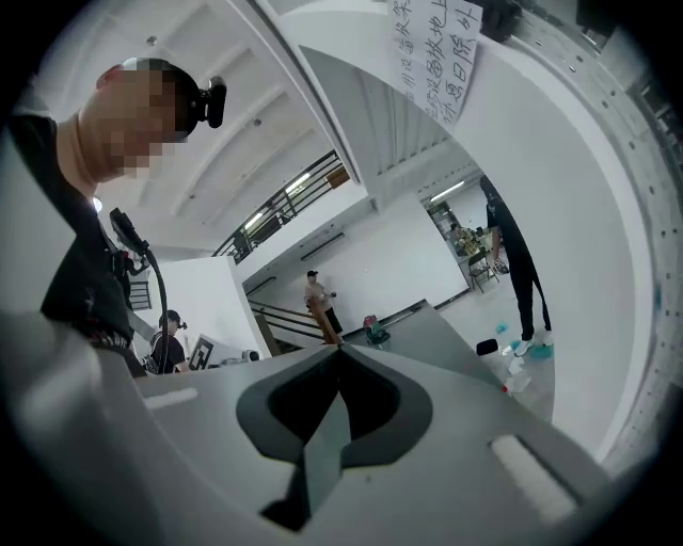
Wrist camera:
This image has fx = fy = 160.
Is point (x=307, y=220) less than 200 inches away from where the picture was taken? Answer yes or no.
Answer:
yes
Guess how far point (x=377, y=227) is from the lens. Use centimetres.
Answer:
Measured from the camera, point (x=377, y=227) is 359.0 centimetres away.
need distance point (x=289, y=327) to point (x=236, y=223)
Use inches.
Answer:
The 3D distance between point (x=289, y=327) and point (x=236, y=223) comes to 193.8 inches.
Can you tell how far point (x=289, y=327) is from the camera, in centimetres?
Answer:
Point (x=289, y=327) lies at roughly 319.5 centimetres from the camera.
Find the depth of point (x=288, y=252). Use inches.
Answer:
Point (x=288, y=252) lies at roughly 124.6 inches from the camera.
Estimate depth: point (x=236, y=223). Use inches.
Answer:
Looking through the camera, point (x=236, y=223) is about 218.7 inches away.
